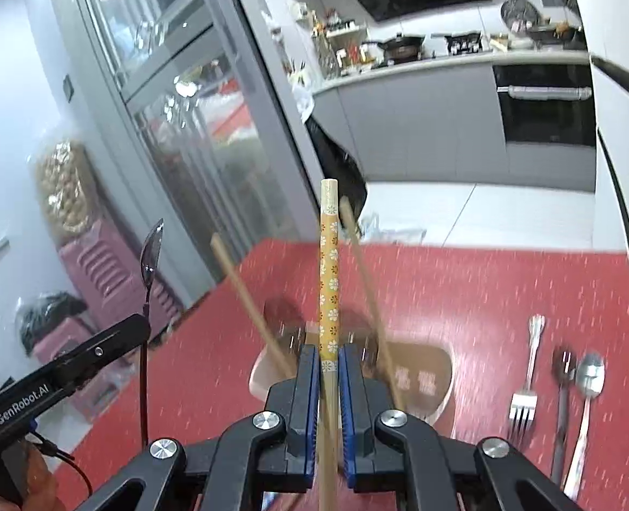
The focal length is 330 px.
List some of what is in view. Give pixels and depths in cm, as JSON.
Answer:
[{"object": "fork", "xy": [523, 402], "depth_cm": 24.5}, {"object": "beige utensil holder", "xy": [420, 378], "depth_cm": 25.6}, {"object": "steel spoon", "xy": [586, 390], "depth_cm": 22.9}, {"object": "flower-patterned chopstick", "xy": [329, 270], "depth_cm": 13.5}]

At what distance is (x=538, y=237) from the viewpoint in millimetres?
1256

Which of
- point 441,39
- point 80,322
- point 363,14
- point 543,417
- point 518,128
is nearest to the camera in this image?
point 543,417

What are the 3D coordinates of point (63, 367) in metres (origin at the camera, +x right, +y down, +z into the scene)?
(-0.121, 0.052, 0.119)

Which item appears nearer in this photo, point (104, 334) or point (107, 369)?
point (104, 334)

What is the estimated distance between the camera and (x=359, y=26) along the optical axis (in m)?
2.005

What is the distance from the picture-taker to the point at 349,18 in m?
2.020

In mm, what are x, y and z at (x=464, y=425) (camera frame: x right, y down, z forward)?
(146, 166, 272)

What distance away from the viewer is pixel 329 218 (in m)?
0.143

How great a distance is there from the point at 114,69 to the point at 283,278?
927mm

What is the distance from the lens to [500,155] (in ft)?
5.245

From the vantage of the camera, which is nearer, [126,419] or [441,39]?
[126,419]

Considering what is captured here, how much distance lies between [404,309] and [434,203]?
4.956 ft

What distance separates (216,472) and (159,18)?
0.886 meters

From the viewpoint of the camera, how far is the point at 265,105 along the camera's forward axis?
1.844 feet

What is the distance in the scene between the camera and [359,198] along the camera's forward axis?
1058mm

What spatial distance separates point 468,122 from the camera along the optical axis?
63.30 inches

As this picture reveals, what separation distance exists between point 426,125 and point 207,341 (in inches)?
69.71
